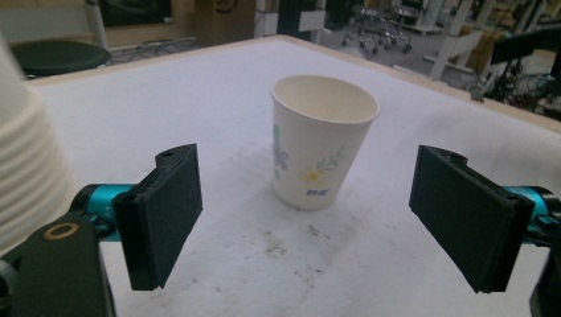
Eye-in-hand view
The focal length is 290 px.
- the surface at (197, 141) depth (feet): 0.9
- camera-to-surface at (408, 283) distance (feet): 0.6
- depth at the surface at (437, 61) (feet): 7.8
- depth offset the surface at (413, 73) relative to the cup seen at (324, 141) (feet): 8.2
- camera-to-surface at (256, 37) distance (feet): 7.3
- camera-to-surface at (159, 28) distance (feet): 8.2
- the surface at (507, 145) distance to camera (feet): 1.1
